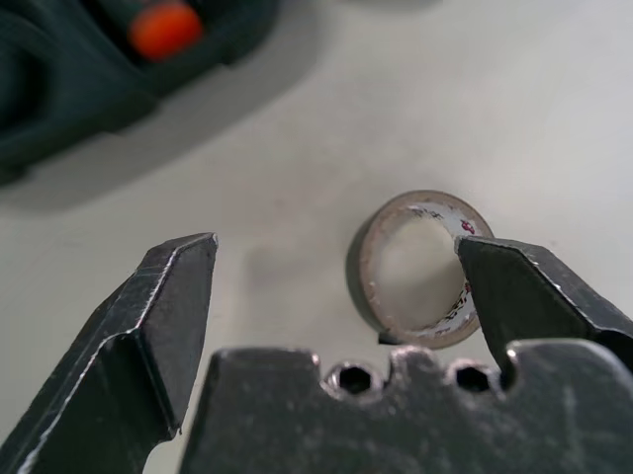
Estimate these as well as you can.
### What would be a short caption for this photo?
Gripper reaching over a roll of tape

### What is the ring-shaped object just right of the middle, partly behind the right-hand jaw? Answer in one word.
Tape

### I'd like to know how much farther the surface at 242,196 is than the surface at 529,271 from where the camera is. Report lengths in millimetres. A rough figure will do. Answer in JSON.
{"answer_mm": 58}

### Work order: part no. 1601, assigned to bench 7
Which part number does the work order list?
1601

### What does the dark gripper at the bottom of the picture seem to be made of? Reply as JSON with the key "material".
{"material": "metal"}

